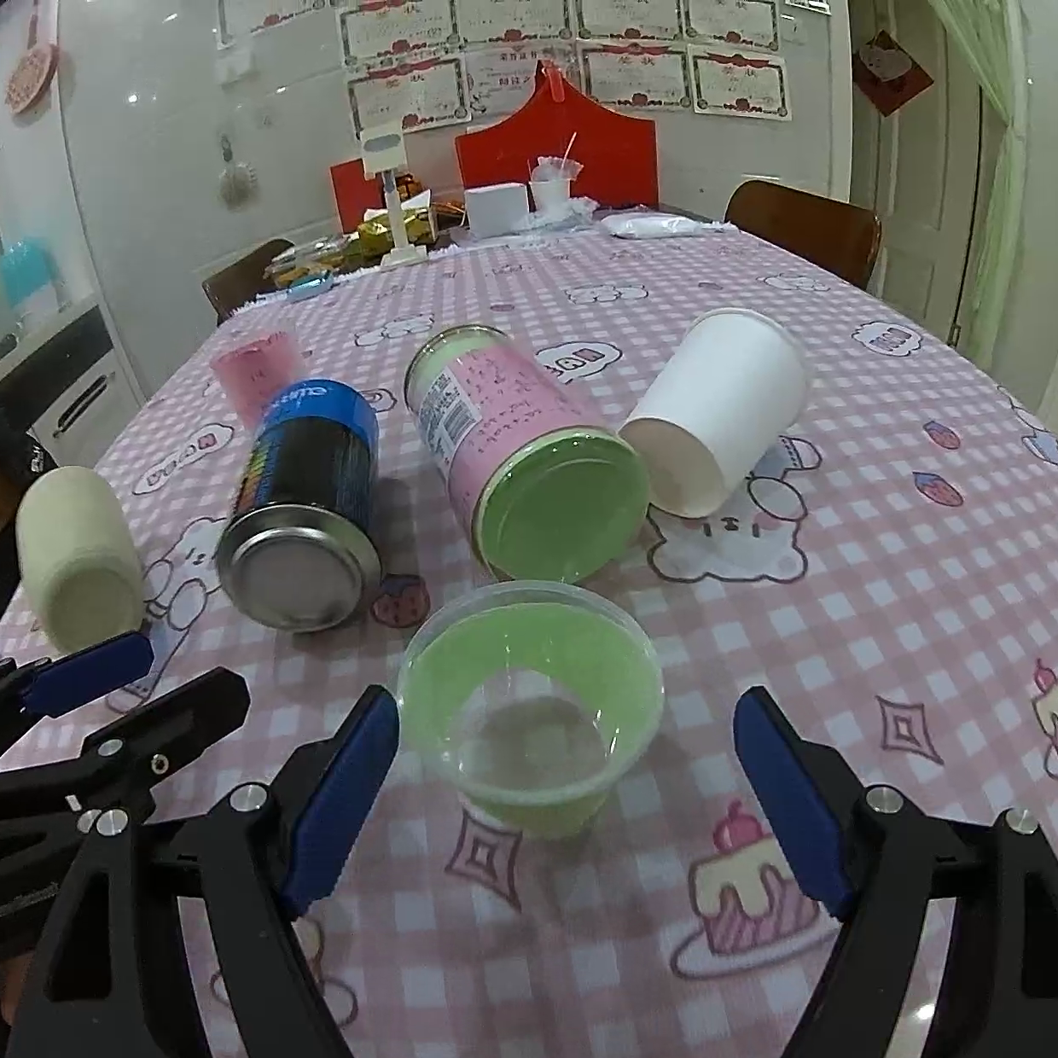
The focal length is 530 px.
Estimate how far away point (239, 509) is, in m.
0.159
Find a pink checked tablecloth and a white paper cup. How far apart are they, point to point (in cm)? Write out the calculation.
Pink checked tablecloth: at (864, 597), depth ≈ 18.8 cm
White paper cup: at (723, 409), depth ≈ 19.8 cm
Gap in the image plane ≈ 9.5 cm
Depth gap = 19.8 - 18.8 = 1.0 cm
Total distance = √(gap in the image plane² + depth gap²) = √(9.5² + 1.0²) = 9.6 cm
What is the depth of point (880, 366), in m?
0.334
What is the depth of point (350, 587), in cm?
18.1
